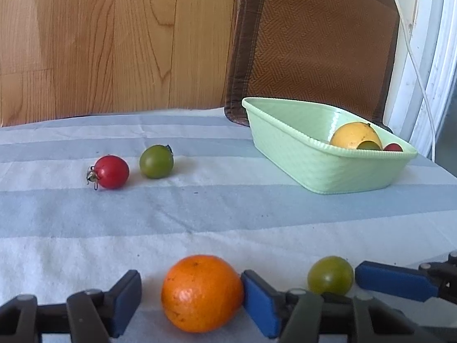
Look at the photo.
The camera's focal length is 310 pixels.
For someone opposite the camera, to bring the yellow fruit at (x=352, y=133) closer to the orange at (x=202, y=287), should I say move it to your left or right?
right

If the orange at (x=202, y=287) drifted to the right in the image, would it gain clearance from the red tomato at (x=110, y=172)?
yes

Keeping the yellow fruit at (x=352, y=133) visible while masking the red tomato at (x=110, y=172), from which side of the image should a card slide in: left or right?
left

